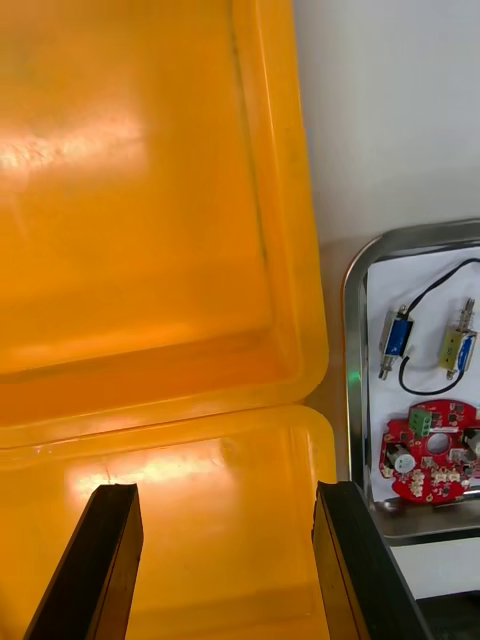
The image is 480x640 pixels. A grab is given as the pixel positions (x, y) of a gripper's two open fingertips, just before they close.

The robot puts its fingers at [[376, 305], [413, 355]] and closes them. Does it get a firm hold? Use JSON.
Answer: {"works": true}

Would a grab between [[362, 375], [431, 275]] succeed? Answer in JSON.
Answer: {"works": false, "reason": "blocked"}

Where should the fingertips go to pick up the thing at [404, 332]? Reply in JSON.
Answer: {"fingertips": [[368, 320], [416, 338]]}

